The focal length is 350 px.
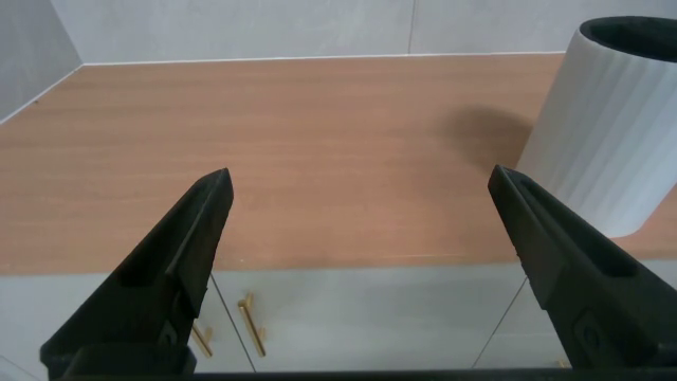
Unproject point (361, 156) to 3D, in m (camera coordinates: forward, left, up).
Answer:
(0.506, -0.033, 0.058)

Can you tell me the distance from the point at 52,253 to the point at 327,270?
305 mm

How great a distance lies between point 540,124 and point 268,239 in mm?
341

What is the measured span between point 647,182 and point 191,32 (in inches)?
33.08

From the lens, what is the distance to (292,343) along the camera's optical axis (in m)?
0.534

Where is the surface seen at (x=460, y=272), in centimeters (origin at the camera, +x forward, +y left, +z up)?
(40.7, -14.5, -9.1)

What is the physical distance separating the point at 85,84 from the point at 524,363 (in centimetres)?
105.0

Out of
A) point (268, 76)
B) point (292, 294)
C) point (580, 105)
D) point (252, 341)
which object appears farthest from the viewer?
point (268, 76)

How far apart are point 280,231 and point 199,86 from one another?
46.3 cm

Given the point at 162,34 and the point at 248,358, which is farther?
the point at 162,34

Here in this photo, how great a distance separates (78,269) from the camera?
1.172ft

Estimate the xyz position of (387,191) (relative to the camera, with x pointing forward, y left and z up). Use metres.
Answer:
(0.446, -0.064, 0.006)

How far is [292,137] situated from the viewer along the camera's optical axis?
21.52 inches

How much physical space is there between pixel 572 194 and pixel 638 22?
0.624 feet

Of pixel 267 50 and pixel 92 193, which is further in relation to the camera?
pixel 267 50

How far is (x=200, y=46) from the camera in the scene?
2.556 ft

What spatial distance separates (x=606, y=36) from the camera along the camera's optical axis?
345 mm

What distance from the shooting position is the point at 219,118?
595mm

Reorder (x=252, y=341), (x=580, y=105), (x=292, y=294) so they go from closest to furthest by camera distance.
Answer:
1. (x=580, y=105)
2. (x=292, y=294)
3. (x=252, y=341)

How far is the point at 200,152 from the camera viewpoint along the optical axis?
514 mm

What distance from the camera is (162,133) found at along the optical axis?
0.557 metres

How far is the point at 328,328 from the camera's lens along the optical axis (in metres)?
0.499

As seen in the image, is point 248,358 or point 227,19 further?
point 227,19
